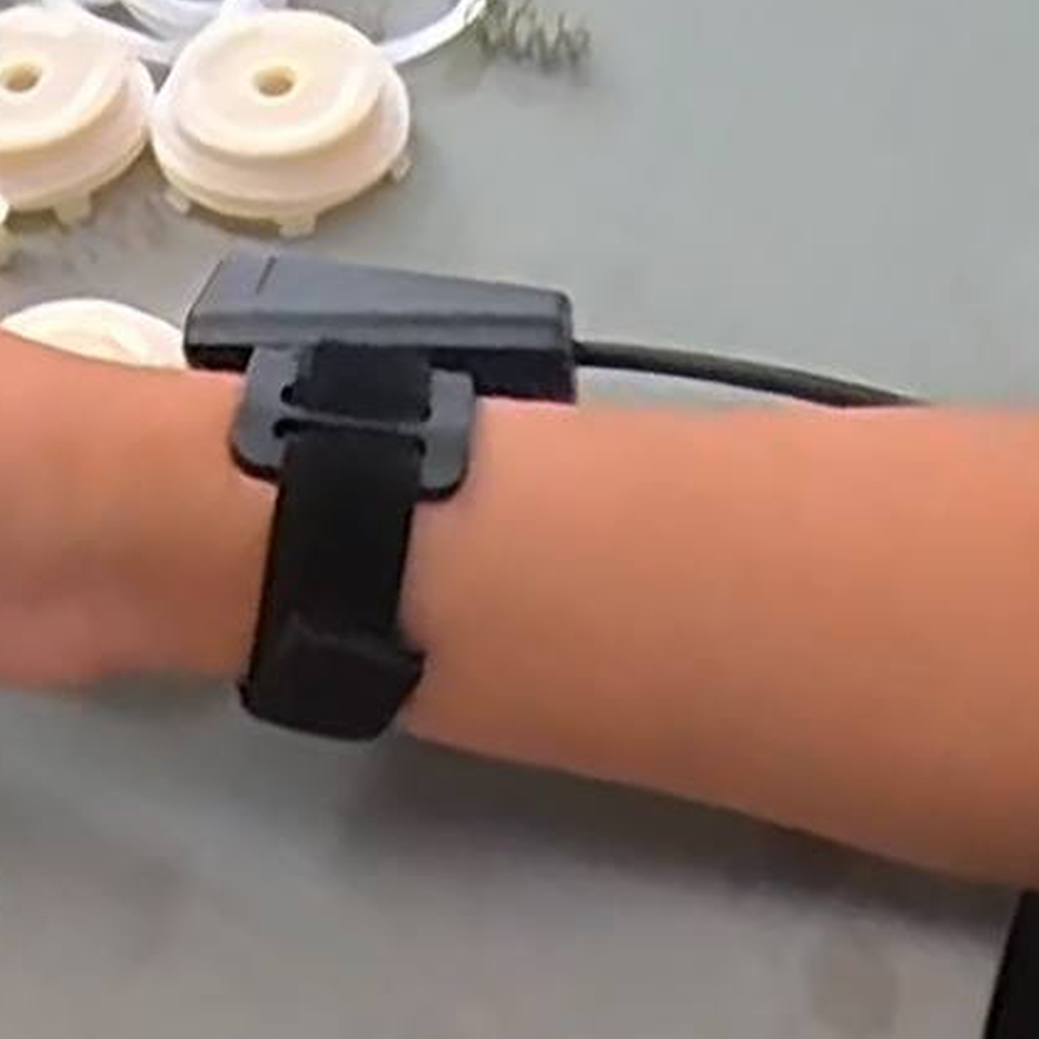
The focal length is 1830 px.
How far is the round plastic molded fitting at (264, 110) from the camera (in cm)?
40.7
